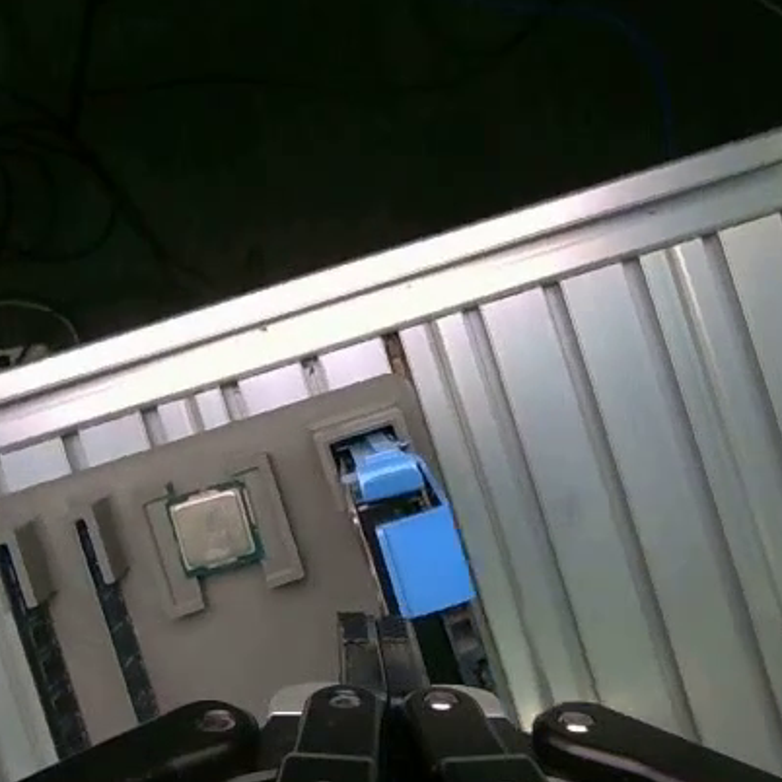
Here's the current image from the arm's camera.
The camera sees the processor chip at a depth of 0.34 m.
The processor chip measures 0.03 m across.
